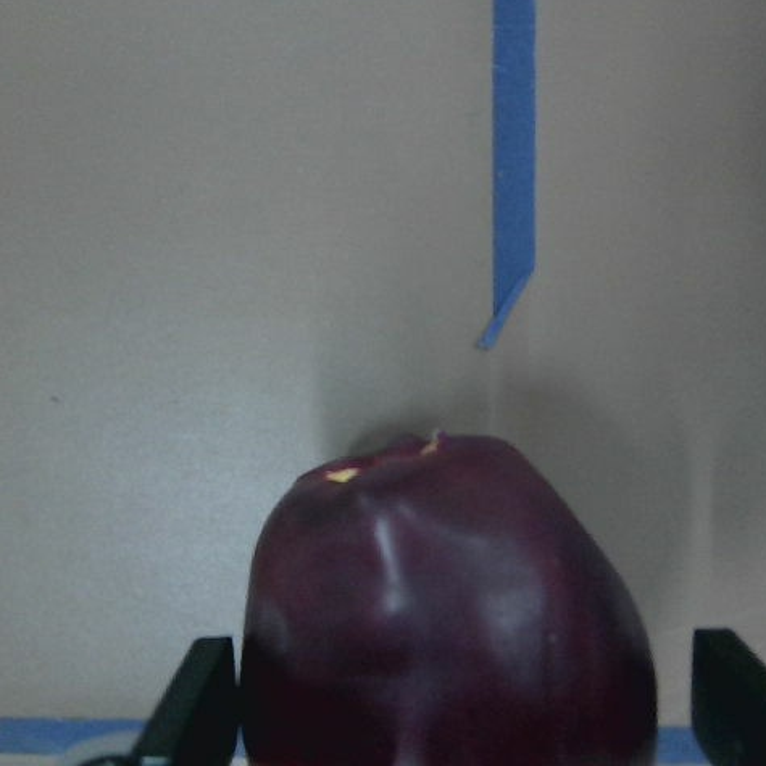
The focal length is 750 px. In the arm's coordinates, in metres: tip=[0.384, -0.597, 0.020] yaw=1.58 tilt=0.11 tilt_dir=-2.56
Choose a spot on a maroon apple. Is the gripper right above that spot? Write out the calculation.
Maroon apple: pixel (441, 620)
Spot straight below the gripper: (458, 649)
Gap right in the image ≈ -0.003 m
Gap up in the image ≈ 0.014 m
Image right, in the arm's axes = (cos(yaw), sin(yaw)) = (cos(1.58), sin(1.58)) = (-0.009, 1.000)
Image up, in the arm's axes = (-sin(yaw), cos(yaw)) = (-1.000, -0.009)
Move = gap right × image right + gap up × image up = -0.003 × (-0.009, 1.000) + 0.014 × (-1.000, -0.009) = (-0.014, -0.003) m
New position = tip + move = (0.384, -0.597) + (-0.014, -0.003) = (0.370, -0.600) m
Length of the move = √((-0.014)² + (-0.003)²) = 0.014 m
Lined up (within 0.02 m)? 0.014 < 0.02, so yes
